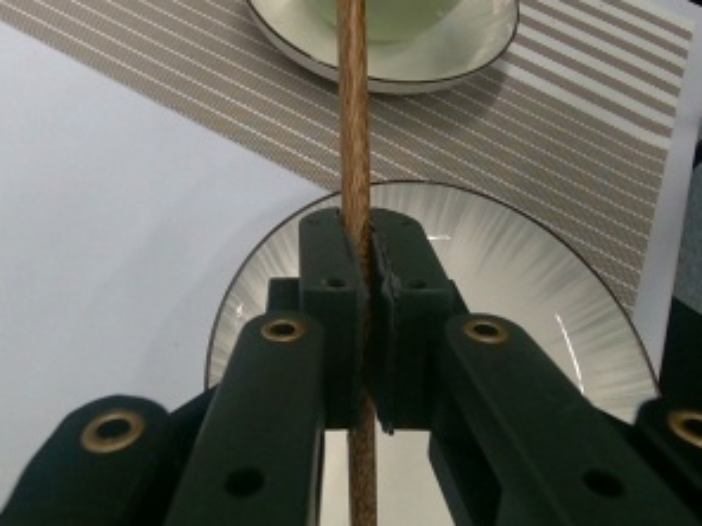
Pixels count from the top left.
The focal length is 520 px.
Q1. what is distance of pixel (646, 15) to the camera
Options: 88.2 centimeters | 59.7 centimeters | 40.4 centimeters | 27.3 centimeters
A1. 40.4 centimeters

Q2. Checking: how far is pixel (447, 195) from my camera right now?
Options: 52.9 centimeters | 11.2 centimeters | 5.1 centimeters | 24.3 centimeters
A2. 24.3 centimeters

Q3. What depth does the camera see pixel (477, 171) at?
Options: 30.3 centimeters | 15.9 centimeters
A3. 30.3 centimeters

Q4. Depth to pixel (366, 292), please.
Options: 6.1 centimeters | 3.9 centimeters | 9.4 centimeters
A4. 9.4 centimeters

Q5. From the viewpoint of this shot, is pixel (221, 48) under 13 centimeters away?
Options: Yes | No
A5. No

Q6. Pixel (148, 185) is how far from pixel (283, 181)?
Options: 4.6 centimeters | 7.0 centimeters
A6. 7.0 centimeters

